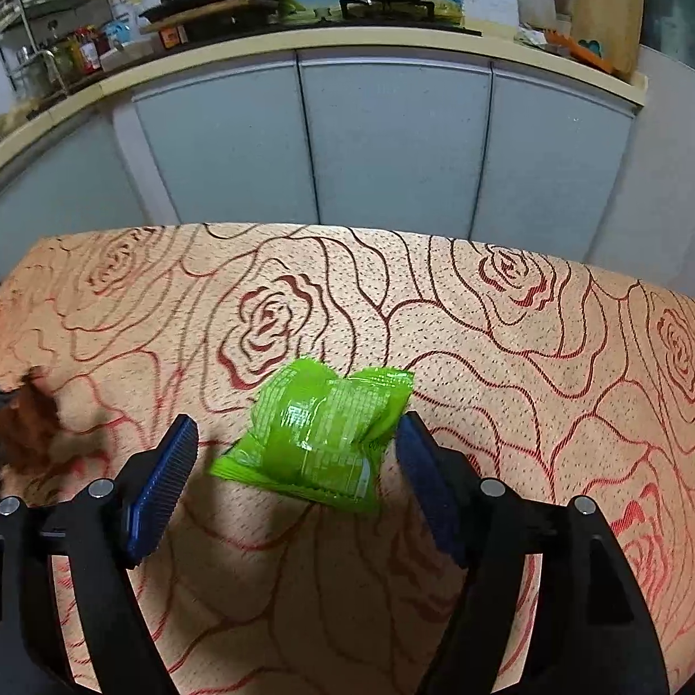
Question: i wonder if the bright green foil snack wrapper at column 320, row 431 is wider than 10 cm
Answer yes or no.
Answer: no

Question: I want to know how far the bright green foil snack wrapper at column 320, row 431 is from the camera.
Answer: ~11.2 cm

